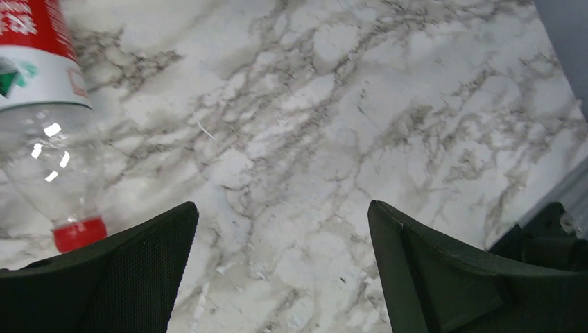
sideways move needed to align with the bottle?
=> 0.184 m to the left
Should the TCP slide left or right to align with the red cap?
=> Left
